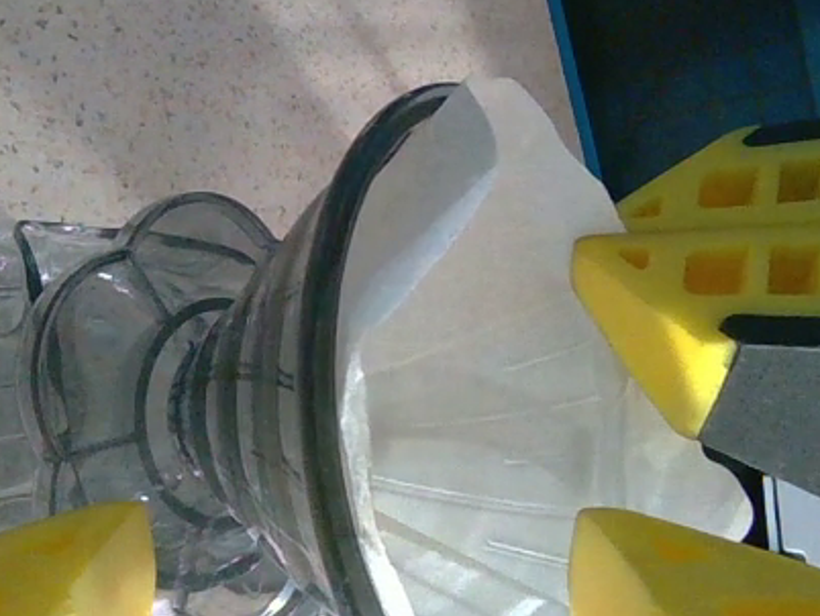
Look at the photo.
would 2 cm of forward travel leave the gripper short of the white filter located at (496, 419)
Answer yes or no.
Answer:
yes
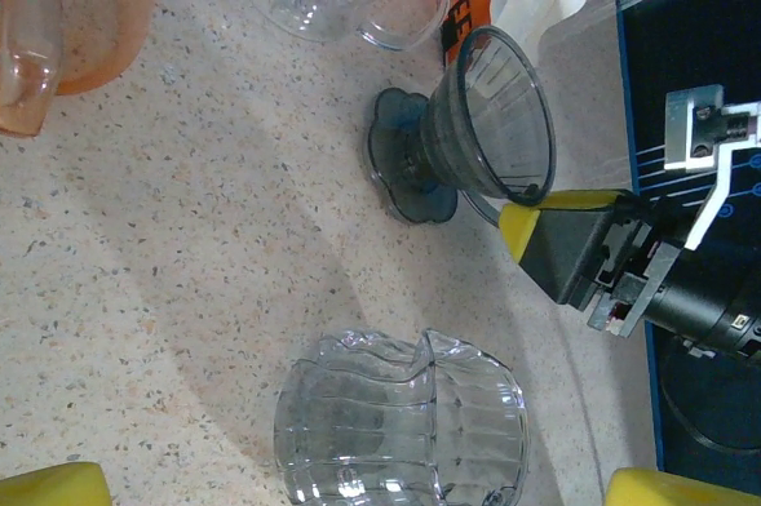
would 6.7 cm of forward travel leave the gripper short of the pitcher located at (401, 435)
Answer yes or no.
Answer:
yes
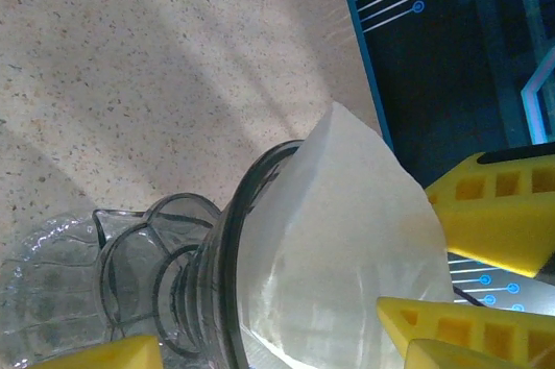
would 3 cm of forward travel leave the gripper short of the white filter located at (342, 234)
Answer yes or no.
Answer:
yes
